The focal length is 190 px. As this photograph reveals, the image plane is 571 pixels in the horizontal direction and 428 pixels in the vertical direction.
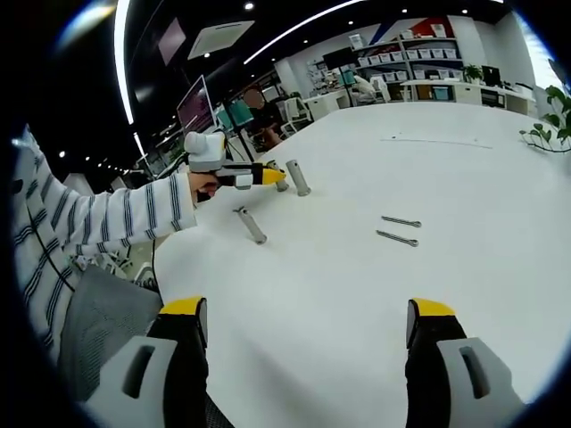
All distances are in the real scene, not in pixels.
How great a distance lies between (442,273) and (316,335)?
13.1 cm

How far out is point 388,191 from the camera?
25.8 cm

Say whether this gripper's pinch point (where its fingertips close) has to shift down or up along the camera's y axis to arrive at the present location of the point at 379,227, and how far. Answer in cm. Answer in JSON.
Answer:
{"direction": "up", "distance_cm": 5.0}

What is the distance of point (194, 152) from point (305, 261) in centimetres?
25.7

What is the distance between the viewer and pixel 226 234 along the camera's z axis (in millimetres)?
337

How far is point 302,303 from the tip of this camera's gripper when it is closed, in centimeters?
5.6

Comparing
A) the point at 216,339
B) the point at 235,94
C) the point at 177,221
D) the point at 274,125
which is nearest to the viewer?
the point at 216,339

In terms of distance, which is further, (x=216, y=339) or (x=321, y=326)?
(x=216, y=339)

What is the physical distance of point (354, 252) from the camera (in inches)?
7.88

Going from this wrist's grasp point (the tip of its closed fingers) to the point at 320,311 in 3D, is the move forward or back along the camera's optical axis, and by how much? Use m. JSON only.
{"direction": "forward", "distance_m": 0.036}

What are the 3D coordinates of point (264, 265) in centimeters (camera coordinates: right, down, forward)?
(-4.4, 6.2, 23.9)

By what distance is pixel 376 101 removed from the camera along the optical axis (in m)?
3.280

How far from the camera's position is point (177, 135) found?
165.77 inches

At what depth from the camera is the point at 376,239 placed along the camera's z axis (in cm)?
20.2

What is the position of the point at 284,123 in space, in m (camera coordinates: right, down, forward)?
(-0.182, -1.225, 2.233)

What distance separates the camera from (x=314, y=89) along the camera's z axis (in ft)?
15.690

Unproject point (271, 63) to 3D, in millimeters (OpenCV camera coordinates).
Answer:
(-841, -4883, 4465)

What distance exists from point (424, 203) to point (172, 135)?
5.824 meters

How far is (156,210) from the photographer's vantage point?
262 mm

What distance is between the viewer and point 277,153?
2.087 feet

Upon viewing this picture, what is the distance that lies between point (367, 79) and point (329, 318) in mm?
5495

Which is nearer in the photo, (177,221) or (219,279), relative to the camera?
(219,279)

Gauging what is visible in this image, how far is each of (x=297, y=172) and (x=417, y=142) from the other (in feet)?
0.953

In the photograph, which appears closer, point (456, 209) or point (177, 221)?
point (456, 209)

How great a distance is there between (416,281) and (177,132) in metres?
5.913

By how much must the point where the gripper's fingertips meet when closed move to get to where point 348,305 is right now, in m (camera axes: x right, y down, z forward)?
(0.042, 0.019, 0.031)

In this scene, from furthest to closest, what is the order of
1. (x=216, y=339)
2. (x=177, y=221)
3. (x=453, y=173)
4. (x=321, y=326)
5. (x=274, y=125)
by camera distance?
(x=274, y=125) > (x=177, y=221) > (x=453, y=173) > (x=216, y=339) > (x=321, y=326)
